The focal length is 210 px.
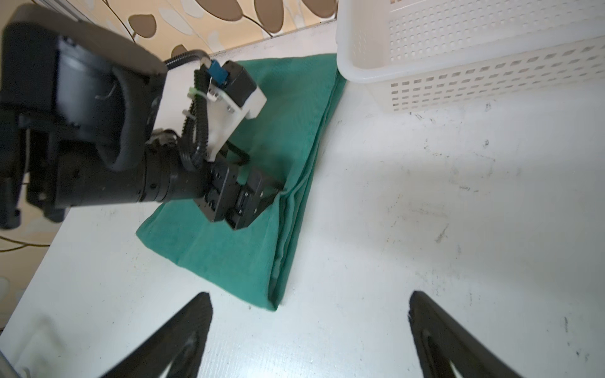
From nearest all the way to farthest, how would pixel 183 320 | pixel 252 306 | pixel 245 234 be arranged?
pixel 183 320, pixel 252 306, pixel 245 234

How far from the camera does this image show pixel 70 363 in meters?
0.332

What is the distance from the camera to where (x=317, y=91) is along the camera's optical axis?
1.099ft

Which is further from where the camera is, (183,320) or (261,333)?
(261,333)

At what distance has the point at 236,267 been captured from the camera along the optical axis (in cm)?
28.0

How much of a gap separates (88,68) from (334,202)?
0.760 ft

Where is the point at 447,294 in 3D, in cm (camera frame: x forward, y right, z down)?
(19.5, 13.0, 9.5)

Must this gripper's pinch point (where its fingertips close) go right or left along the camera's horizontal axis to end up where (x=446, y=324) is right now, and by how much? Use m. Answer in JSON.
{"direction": "right", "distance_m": 0.049}

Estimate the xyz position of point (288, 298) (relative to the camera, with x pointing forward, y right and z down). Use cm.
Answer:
(24.6, -2.2, 12.5)

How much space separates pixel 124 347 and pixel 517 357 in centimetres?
46.2

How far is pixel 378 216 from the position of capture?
24.3 centimetres

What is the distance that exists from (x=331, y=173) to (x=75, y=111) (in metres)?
0.234

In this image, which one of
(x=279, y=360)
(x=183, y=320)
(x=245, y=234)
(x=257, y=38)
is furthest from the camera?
(x=257, y=38)

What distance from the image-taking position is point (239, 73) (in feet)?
0.707

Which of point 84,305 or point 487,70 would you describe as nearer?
point 487,70

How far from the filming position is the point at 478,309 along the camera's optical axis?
0.603 ft

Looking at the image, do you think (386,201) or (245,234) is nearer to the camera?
(386,201)

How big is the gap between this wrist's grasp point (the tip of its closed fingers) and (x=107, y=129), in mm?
156

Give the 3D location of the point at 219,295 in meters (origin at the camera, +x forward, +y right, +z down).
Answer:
(0.279, -0.116, 0.138)

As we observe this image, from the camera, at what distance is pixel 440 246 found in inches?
8.31

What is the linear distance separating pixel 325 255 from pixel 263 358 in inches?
4.85

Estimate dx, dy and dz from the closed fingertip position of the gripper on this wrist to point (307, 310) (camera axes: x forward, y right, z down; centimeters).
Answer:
(13.9, 0.1, 8.1)

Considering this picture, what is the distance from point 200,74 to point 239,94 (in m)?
0.041

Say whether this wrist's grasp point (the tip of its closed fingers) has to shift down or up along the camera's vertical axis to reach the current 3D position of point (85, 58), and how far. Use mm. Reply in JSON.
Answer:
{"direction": "up", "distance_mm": 113}

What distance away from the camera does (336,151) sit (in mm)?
294

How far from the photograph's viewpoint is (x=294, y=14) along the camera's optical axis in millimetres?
436

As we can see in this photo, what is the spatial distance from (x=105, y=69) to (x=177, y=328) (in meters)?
0.135
